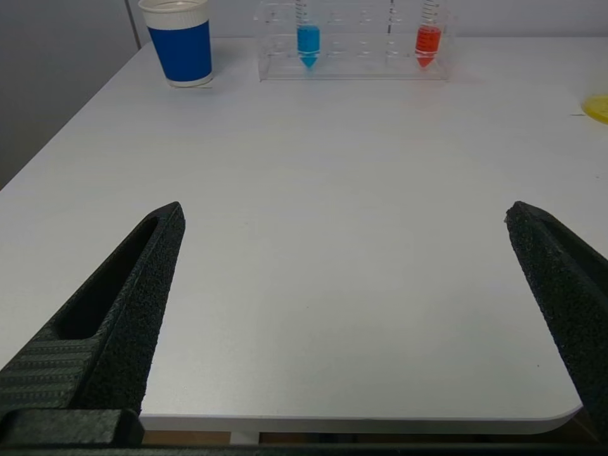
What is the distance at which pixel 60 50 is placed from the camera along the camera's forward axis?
0.721 meters

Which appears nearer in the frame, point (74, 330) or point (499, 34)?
point (74, 330)

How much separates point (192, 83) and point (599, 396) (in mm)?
527

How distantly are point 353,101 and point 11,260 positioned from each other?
36.1 cm

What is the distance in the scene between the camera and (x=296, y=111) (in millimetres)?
455

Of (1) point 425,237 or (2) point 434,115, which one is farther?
(2) point 434,115

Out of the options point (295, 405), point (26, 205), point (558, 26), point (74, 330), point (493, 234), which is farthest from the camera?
point (558, 26)

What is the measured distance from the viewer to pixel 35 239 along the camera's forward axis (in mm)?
314

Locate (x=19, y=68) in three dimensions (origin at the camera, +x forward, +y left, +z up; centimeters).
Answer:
(75.0, 51.9, 29.2)

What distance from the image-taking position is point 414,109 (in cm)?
45.2

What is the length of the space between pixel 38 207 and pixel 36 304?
0.111 metres

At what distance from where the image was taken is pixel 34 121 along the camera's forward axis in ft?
2.730

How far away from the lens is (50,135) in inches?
33.57

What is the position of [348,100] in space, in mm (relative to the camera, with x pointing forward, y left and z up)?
(473, -52, 149)

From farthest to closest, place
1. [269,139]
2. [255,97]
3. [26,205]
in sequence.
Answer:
[255,97] > [269,139] > [26,205]

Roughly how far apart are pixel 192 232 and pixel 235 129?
0.159 meters

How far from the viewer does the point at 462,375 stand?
22.0cm

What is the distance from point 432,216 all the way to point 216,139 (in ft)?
0.752

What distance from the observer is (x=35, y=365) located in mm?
69

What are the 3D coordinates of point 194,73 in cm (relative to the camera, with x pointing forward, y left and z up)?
(50.8, 13.5, 19.2)

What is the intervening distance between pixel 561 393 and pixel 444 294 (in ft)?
0.265

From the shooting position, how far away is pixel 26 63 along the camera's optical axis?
2.430 ft

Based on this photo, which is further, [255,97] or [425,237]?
[255,97]
